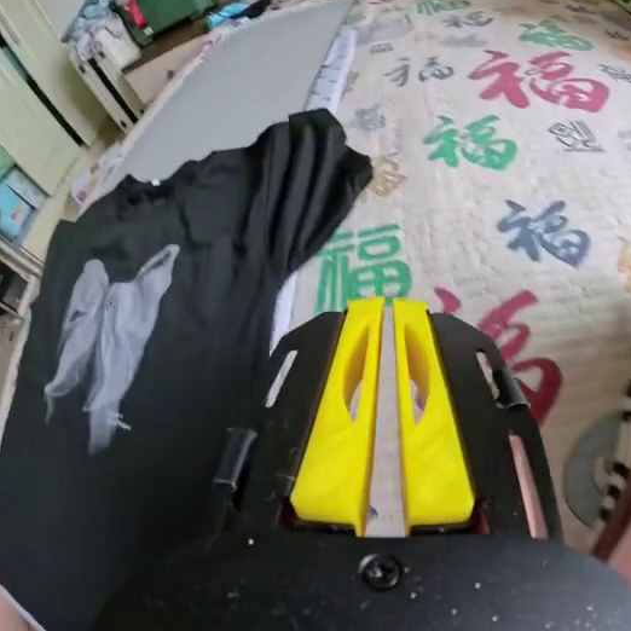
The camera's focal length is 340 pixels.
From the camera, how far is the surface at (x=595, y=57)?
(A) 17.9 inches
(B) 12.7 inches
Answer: B
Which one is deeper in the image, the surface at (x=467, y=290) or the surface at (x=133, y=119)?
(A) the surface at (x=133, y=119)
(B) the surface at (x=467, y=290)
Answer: A
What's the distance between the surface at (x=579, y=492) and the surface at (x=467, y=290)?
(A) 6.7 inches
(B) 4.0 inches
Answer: A
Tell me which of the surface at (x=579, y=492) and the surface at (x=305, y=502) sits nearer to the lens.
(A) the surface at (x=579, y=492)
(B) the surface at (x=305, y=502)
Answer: B
